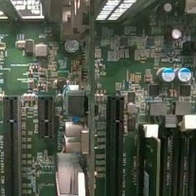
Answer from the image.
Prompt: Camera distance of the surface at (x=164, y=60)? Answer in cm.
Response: Depth: 22.9 centimetres.

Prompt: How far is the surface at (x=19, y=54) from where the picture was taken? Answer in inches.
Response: About 8.6 inches.

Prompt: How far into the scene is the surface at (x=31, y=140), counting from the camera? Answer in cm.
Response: Looks like 22.3 centimetres.

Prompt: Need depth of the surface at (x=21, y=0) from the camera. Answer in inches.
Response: 6.7 inches from the camera.

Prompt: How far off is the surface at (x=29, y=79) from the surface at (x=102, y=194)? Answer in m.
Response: Roughly 0.082 metres in a straight line.

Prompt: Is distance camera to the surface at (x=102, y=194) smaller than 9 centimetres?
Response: No.

